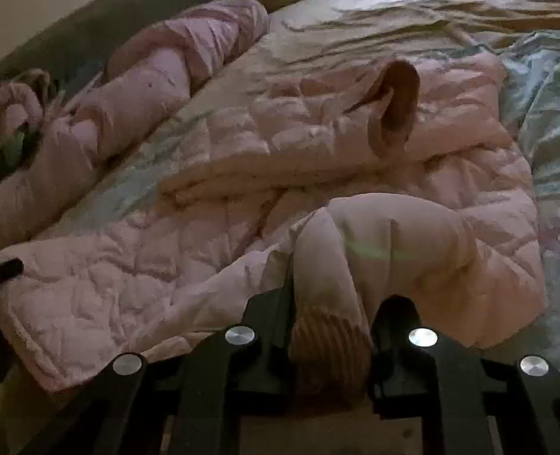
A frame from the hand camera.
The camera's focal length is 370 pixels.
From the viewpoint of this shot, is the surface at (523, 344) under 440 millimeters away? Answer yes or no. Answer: Yes.
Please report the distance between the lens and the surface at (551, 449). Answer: 42 millimeters.
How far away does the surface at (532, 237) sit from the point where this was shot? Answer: 212 millimeters.
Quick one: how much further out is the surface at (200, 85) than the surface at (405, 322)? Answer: 1121 millimeters.
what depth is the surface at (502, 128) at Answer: 301 millimeters.
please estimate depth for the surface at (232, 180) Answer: 459 millimeters.
